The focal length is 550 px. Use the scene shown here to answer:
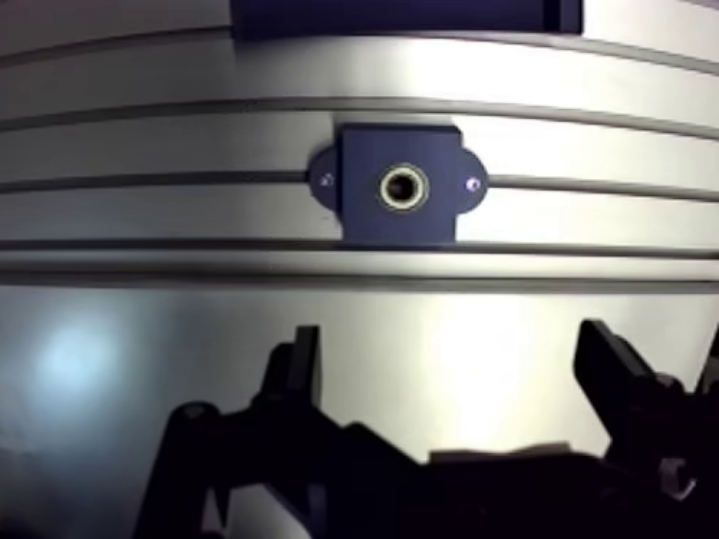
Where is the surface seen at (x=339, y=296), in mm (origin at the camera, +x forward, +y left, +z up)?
(397, 14, -19)

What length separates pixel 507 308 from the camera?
400mm

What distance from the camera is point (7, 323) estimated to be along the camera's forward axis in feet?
1.345

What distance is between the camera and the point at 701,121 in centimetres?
34.1

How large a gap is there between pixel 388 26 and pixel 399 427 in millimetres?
315

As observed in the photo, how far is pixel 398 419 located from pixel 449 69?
279mm

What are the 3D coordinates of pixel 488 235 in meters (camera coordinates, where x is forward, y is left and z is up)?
(0.384, -0.092, 0.024)

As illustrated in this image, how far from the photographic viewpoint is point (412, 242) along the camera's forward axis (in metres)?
0.362

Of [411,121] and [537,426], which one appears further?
[537,426]

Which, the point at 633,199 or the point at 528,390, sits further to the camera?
the point at 528,390

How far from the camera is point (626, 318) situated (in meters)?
0.401

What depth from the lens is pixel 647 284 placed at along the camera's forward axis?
398 mm

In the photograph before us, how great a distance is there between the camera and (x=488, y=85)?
338 millimetres

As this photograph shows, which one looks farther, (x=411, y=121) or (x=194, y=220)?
(x=194, y=220)

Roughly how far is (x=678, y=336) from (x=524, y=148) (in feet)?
0.706

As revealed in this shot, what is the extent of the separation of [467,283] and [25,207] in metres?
0.349

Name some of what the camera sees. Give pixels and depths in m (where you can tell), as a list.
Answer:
- bright ring (402,188)
- table (109,86): 0.338 m
- housing (366,215): 0.354 m

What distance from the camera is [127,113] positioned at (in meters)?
0.351
